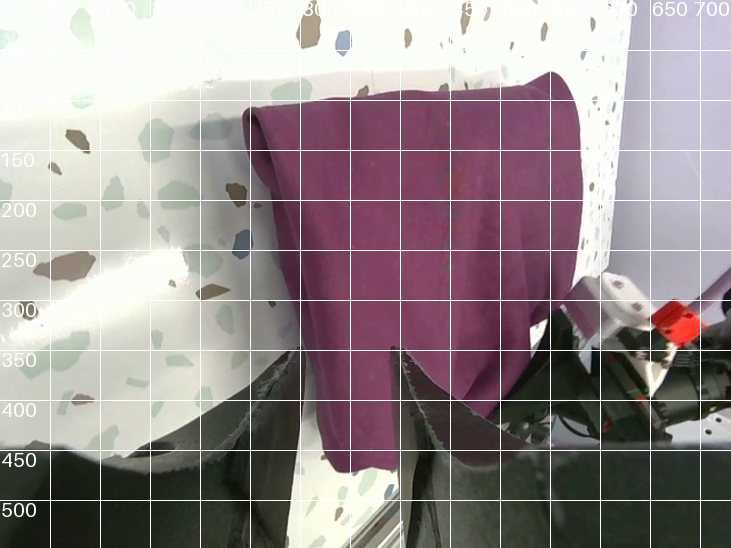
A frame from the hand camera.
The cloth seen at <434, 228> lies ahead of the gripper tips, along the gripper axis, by 10.2 centimeters.
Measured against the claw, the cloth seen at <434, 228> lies right.
